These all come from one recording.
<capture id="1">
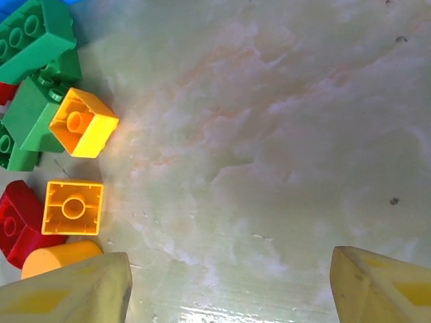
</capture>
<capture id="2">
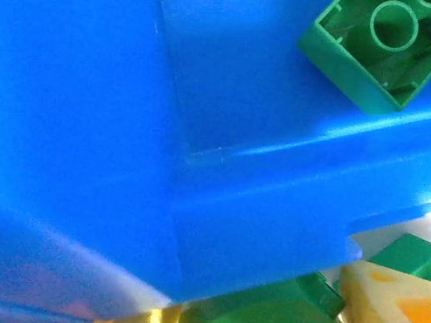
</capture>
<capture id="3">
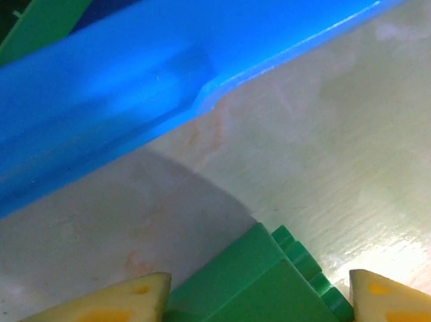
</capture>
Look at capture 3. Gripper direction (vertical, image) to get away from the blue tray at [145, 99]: down.
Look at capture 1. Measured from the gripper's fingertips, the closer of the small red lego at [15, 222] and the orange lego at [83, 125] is the orange lego.
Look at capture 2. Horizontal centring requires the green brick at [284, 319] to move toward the left.
